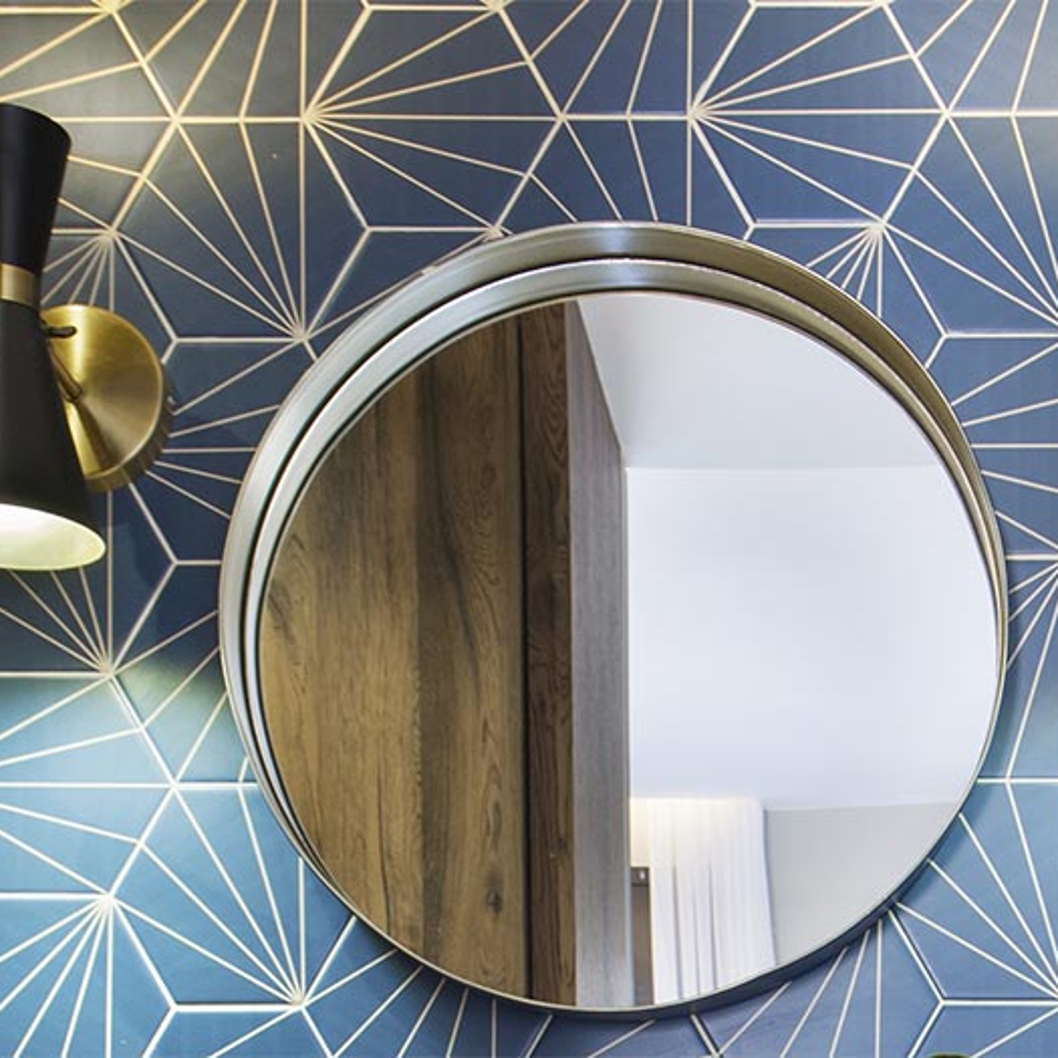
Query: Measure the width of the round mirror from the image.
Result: 0.56 meters
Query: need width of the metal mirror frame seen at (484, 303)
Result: 0.58 meters
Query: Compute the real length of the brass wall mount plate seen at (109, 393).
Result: 0.13 meters
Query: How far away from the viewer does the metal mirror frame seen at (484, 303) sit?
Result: 1.69 meters
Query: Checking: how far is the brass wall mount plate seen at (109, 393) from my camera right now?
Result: 1.69 meters
